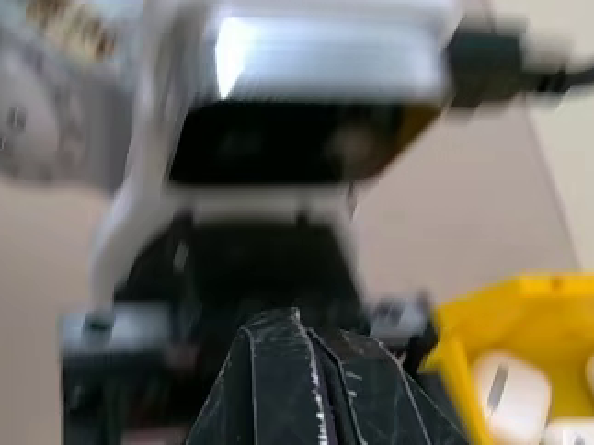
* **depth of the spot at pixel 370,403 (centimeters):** 6.9
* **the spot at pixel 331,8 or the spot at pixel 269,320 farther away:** spot at pixel 331,8
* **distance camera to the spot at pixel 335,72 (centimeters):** 11.1
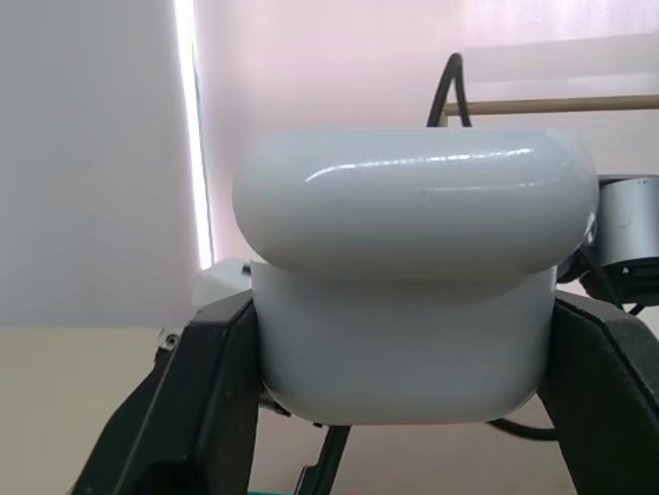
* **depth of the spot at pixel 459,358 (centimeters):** 8.6
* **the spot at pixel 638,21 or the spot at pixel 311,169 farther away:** spot at pixel 638,21
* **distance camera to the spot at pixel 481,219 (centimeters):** 7.2
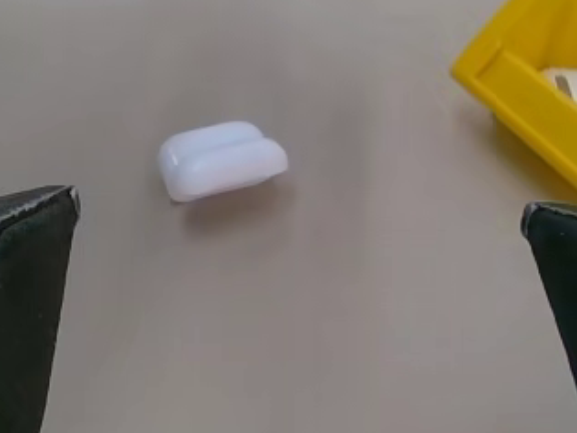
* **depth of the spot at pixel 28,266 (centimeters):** 7.8
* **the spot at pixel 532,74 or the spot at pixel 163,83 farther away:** spot at pixel 163,83
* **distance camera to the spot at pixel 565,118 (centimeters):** 30.2
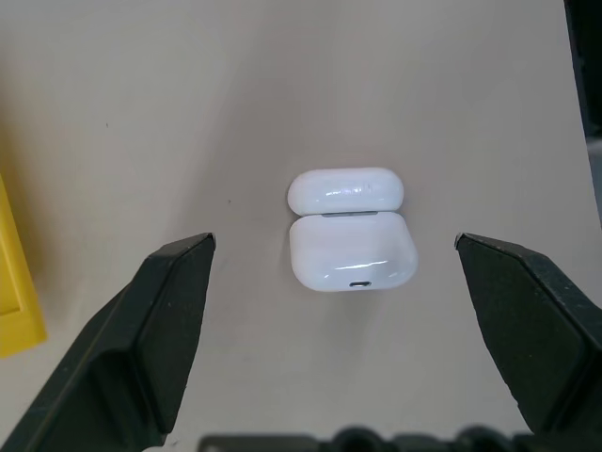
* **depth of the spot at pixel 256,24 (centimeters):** 14.8
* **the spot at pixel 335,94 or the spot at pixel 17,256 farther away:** spot at pixel 335,94
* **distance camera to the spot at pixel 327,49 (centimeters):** 14.9
